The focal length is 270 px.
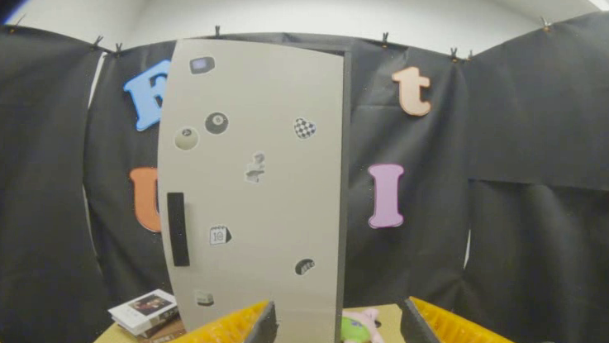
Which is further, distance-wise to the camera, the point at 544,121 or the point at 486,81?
the point at 486,81

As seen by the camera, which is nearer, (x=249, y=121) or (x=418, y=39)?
(x=249, y=121)

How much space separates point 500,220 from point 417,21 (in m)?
1.279

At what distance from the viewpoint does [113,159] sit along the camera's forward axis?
3.340 feet

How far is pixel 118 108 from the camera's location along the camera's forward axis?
107.6 centimetres

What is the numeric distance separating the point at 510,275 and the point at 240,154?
1.118m

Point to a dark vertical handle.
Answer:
(176, 230)

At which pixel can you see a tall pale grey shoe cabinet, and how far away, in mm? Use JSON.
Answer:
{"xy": [256, 197], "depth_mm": 514}

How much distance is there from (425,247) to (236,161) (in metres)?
1.028

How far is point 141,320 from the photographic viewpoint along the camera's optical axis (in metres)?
0.610

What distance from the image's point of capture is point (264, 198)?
0.520 m

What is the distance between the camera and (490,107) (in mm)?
1008

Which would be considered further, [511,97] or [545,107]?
[511,97]

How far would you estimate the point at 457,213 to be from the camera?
112.8cm

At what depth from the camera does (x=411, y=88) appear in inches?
46.15

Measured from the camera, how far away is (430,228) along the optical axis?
3.723ft

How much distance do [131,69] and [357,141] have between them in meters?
1.244

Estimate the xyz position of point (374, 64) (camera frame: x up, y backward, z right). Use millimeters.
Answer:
(604, -1184, 318)

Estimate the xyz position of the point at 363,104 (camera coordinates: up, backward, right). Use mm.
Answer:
(349, -1159, 256)

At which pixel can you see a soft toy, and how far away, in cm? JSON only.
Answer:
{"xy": [359, 330], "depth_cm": 66.3}
